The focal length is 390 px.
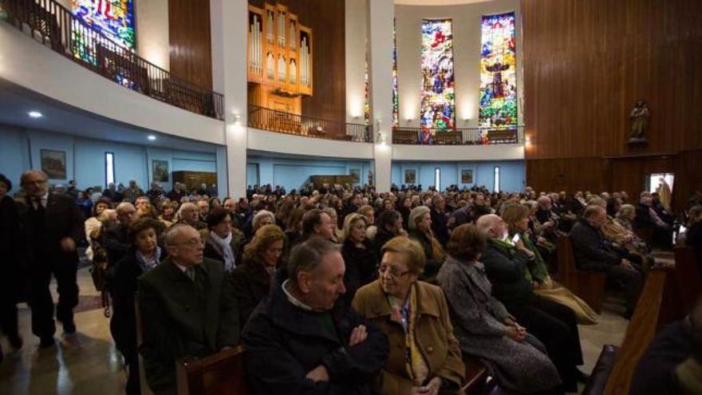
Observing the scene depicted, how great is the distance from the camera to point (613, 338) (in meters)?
3.73

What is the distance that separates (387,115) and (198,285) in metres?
15.6

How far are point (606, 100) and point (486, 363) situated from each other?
1516 centimetres

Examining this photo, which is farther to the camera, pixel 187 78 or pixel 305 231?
pixel 187 78

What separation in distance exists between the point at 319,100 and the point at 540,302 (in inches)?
649

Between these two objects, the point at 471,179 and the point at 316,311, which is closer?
the point at 316,311

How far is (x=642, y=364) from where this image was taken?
35.1 inches

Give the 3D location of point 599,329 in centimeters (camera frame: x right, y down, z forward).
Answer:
(252, 134, 397)

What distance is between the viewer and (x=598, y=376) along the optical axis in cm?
213

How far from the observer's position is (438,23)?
21984mm

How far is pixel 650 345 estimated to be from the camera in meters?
0.92

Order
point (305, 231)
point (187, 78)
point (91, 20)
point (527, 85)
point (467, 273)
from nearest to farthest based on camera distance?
point (467, 273)
point (305, 231)
point (91, 20)
point (187, 78)
point (527, 85)

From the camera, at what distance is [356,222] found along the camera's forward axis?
137 inches

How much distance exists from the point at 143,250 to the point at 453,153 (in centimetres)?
1779

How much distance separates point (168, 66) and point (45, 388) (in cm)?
1164

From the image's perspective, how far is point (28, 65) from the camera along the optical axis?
15.6ft

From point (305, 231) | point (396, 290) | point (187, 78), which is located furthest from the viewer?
point (187, 78)

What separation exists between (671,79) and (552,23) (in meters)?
4.84

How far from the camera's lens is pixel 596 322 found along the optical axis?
10.6 ft

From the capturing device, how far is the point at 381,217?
403 cm

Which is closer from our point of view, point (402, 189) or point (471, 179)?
point (402, 189)

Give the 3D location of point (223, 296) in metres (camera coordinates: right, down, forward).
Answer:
(-0.70, 0.54, 2.15)

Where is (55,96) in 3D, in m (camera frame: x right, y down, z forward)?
(-4.05, -1.39, 5.36)
